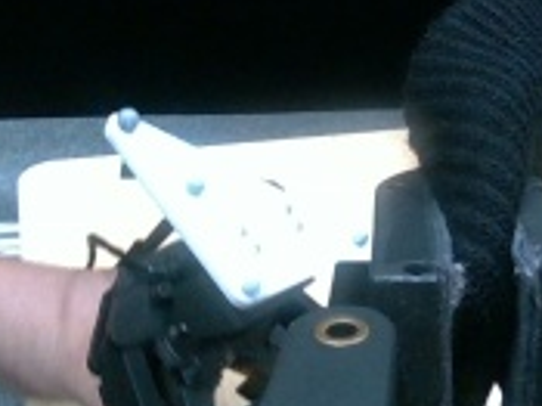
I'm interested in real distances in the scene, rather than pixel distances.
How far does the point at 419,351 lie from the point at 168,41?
1213 mm

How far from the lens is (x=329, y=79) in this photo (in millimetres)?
1319

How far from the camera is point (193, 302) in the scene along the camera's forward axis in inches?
9.63

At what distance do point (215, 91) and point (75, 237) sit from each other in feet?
2.77

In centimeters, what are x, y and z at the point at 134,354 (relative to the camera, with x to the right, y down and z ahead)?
(-4.4, 5.1, 23.9)

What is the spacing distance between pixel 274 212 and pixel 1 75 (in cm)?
111.7

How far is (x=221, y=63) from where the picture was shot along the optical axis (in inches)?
50.10

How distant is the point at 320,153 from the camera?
577 millimetres

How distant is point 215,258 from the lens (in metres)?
0.23

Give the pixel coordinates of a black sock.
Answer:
(490, 91)

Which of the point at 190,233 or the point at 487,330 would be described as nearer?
the point at 487,330

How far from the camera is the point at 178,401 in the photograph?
233 mm

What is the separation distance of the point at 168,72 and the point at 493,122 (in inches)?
47.89

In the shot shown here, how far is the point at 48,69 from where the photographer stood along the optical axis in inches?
48.84

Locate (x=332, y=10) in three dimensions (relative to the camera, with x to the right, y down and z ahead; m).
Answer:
(0.117, -0.354, 1.238)

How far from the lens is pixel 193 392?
0.780 ft
